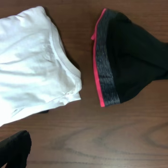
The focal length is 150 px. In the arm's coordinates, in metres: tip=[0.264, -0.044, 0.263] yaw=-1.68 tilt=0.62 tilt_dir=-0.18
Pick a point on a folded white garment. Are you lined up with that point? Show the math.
Folded white garment: at (22, 65)
Spot straight below the gripper: (95, 116)
Offset right in the picture ≈ -0.151 m
Offset up in the picture ≈ 0.103 m
Picture right, in the arm's axes = (cos(yaw), sin(yaw)) = (cos(-1.68), sin(-1.68)) = (-0.109, -0.994)
Picture up, in the arm's axes = (-sin(yaw), cos(yaw)) = (0.994, -0.109)
Move = offset right * picture right + offset up * picture up = -0.151 * (-0.109, -0.994) + 0.103 * (0.994, -0.109) = (0.119, 0.139) m
Goal = tip + move = (0.264, -0.044) + (0.119, 0.139) = (0.383, 0.095) m
Distance to move = sqrt(0.119^2 + 0.139^2) = 0.183 m
Lined up (within 0.02 m)? 0.183 >= 0.02, so no
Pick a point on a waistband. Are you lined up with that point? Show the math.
Waistband: at (103, 65)
Spot straight below the gripper: (95, 116)
Offset right in the picture ≈ 0.017 m
Offset up in the picture ≈ 0.121 m
Picture right, in the arm's axes = (cos(yaw), sin(yaw)) = (cos(-1.68), sin(-1.68)) = (-0.109, -0.994)
Picture up, in the arm's axes = (-sin(yaw), cos(yaw)) = (0.994, -0.109)
Move = offset right * picture right + offset up * picture up = 0.017 * (-0.109, -0.994) + 0.121 * (0.994, -0.109) = (0.118, -0.030) m
Goal = tip + move = (0.264, -0.044) + (0.118, -0.030) = (0.382, -0.074) m
Distance to move = sqrt(0.118^2 + (-0.030)^2) = 0.122 m
Lined up (within 0.02 m)? 0.122 >= 0.02, so no
